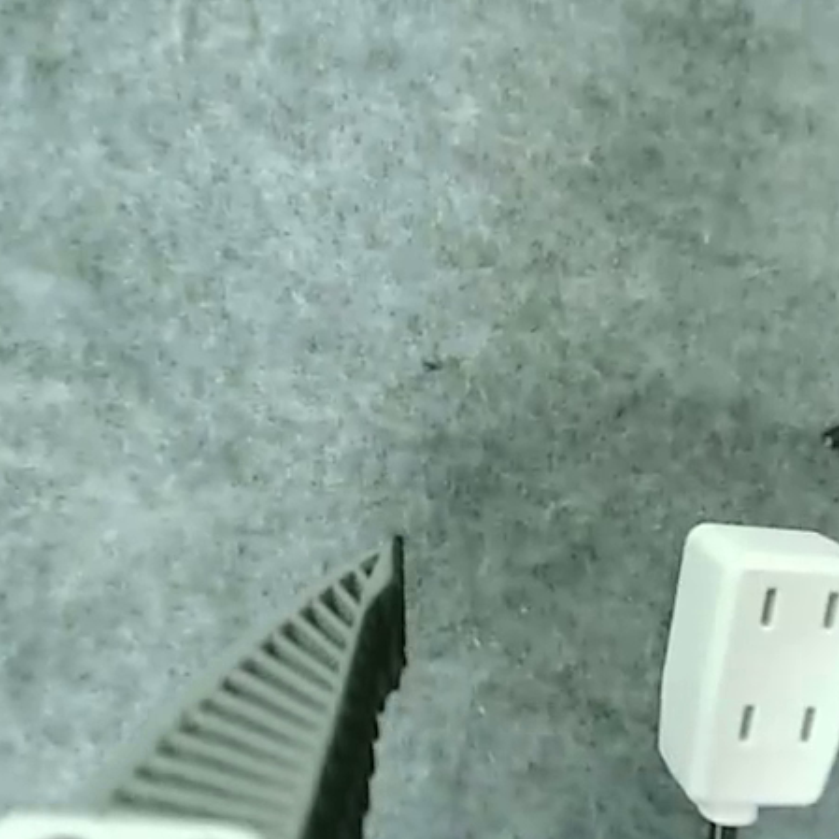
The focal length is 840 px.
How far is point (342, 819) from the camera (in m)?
0.088
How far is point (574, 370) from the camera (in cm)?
16.5
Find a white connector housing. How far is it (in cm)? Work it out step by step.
Pixel: (774, 602)
Edges: (735, 825), (786, 528)
Size in pixels = √((786 - 735)² + (825 - 528)²) = 301 px
True size ≈ 5.7 cm
Distance = focal length · true size / size in pixels = 840 · 5.7 / 301 = 15.9 cm
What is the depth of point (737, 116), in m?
0.171
